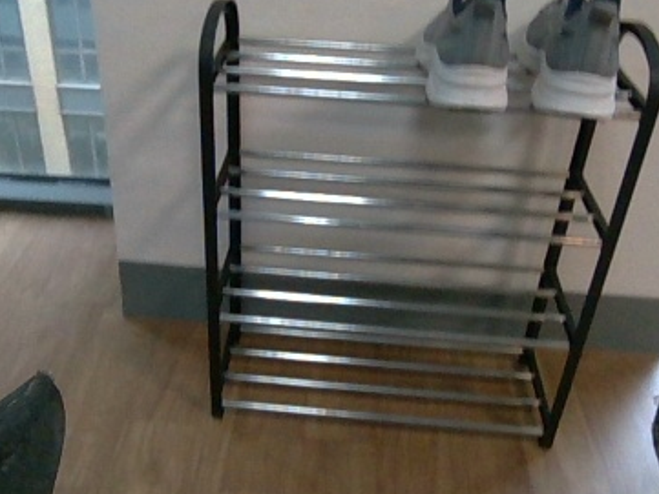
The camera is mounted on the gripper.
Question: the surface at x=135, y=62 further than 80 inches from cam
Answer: No.

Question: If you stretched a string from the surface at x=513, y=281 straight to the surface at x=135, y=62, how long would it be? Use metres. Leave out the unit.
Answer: 0.634

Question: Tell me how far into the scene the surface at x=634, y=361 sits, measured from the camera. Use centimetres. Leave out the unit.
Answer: 117.7

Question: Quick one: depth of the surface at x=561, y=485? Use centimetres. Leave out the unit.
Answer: 95.8

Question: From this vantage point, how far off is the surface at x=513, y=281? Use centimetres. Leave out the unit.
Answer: 111.5

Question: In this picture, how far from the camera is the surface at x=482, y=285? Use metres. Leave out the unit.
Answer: 1.122

